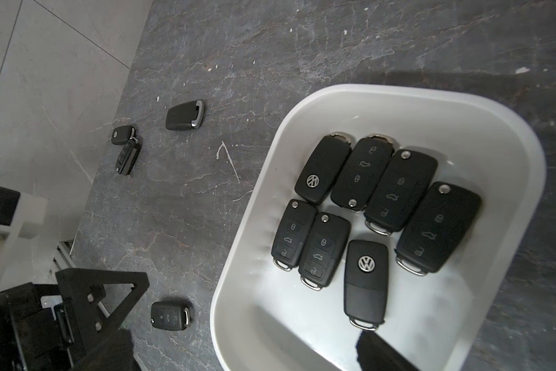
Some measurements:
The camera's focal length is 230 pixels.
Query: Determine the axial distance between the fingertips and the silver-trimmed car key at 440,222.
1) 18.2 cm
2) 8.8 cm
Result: 2)
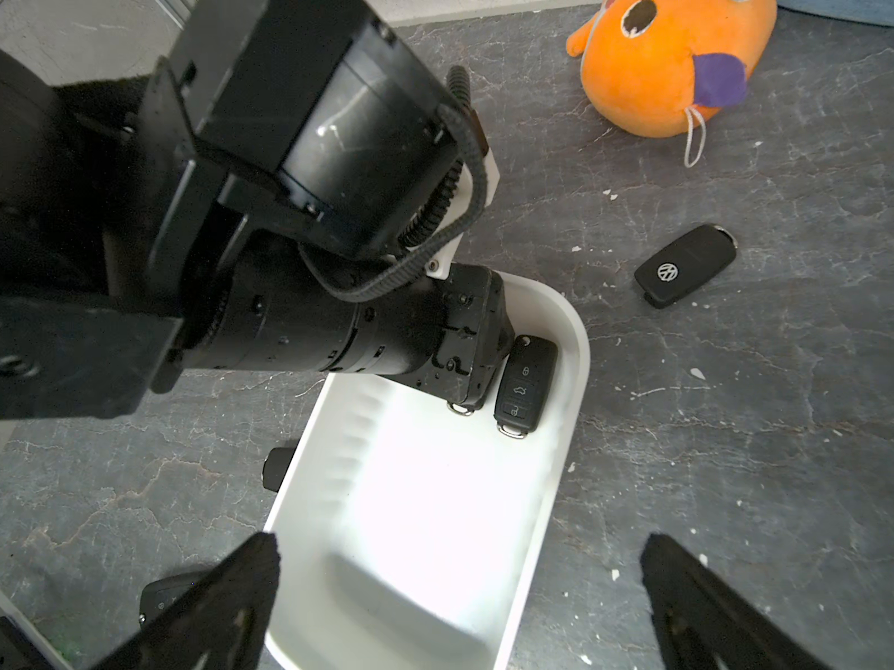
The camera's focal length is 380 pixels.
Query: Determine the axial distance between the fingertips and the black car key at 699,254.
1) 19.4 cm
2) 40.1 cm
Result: 1)
